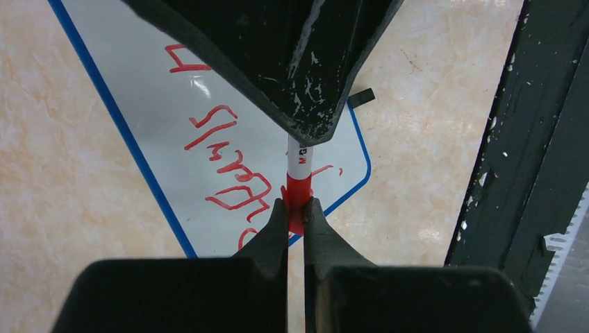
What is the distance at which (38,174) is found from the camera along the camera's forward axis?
1.344 ft

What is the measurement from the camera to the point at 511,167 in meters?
0.34

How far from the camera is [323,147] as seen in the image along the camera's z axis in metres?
0.29

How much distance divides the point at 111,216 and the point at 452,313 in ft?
1.57

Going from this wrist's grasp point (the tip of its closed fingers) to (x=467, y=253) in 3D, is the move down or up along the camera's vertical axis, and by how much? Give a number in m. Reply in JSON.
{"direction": "down", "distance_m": 0.090}

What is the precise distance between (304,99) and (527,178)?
0.37 m

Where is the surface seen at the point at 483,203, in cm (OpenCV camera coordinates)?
(21.9, 4.4, 35.6)

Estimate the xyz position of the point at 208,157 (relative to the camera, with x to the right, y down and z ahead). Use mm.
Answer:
(-67, -6, 219)

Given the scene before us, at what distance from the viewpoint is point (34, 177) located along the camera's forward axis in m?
0.41

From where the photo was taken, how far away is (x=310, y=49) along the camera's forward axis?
0.249 feet

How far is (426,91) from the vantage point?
330mm

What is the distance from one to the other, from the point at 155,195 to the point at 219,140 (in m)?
0.06

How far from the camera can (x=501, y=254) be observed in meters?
0.37

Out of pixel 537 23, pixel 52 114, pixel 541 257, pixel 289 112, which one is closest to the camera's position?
pixel 289 112

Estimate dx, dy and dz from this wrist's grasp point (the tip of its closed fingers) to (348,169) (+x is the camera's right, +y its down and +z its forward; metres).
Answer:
(0.051, -0.016, 0.163)

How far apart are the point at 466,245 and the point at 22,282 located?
0.66m

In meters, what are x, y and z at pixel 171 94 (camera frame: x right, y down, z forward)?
(-0.088, -0.050, 0.204)

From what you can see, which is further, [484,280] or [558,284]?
[558,284]

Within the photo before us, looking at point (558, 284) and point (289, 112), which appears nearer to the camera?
point (289, 112)

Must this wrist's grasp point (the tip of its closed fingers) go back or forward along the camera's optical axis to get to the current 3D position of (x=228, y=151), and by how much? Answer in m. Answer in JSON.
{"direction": "forward", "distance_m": 0.080}

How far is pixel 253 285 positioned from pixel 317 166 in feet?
0.80

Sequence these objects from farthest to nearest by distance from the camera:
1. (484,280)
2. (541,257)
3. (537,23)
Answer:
(541,257) → (537,23) → (484,280)

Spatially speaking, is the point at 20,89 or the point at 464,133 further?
the point at 20,89

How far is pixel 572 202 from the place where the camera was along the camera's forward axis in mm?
340

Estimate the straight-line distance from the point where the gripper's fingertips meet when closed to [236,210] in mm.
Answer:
96

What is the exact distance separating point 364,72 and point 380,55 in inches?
0.94

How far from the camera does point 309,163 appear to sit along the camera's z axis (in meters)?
0.13
